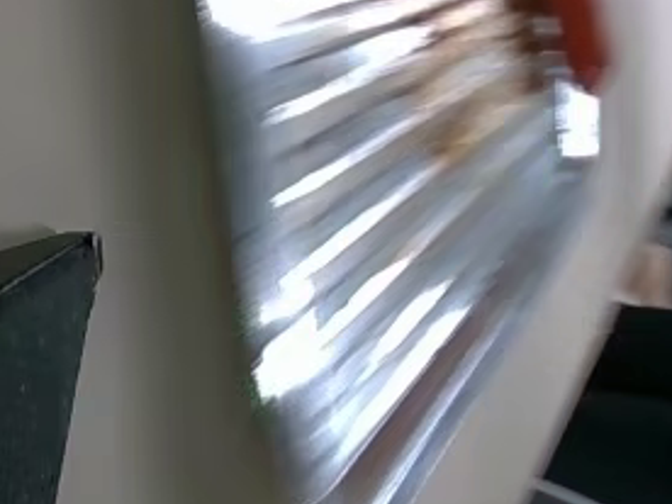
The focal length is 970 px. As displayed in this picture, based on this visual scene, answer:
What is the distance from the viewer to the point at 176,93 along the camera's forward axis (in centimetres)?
11.7

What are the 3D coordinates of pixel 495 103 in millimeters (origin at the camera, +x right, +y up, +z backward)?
(39, 36, -231)

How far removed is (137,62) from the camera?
0.366 ft

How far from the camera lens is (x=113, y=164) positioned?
4.27 inches

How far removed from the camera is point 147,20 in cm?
11.2

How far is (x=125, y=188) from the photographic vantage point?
111mm

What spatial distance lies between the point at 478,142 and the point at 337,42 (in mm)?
73

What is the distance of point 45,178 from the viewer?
0.101 metres

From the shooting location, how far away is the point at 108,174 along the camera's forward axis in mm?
108

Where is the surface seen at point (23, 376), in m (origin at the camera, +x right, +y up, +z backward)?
(-0.026, -0.010, -0.080)

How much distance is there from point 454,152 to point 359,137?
0.049 metres

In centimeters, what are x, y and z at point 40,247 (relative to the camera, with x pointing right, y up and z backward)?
(-2.9, 0.1, -9.5)

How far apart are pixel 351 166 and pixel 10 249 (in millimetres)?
77

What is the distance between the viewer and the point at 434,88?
198mm

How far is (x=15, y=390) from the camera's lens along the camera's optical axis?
7.8 centimetres
